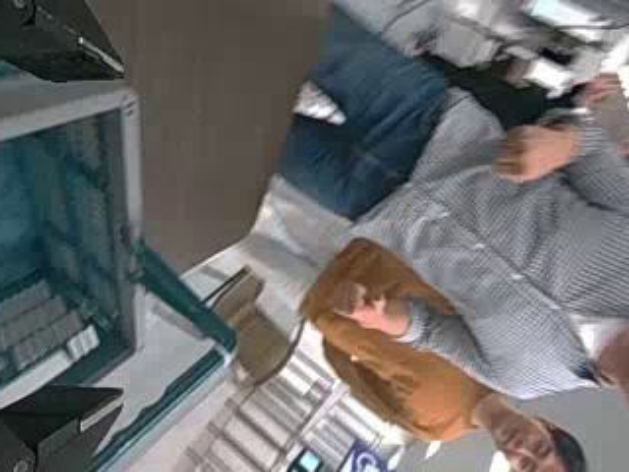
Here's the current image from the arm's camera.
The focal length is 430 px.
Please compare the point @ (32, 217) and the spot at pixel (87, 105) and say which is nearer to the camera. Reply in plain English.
Of the point @ (32, 217) and the spot at pixel (87, 105), nearest the camera position is the spot at pixel (87, 105).
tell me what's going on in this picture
a tilted view of a room shows a person in a checked shirt and jeans, someone in a mustard top behind them, and a teal open-topped container at the left beside a brown surface.
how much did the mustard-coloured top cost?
can't tell from a photo
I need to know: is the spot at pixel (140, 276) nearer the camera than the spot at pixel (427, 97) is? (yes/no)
yes
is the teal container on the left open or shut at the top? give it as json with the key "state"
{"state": "open"}
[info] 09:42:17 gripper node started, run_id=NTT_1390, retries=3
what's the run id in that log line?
NTT_1390
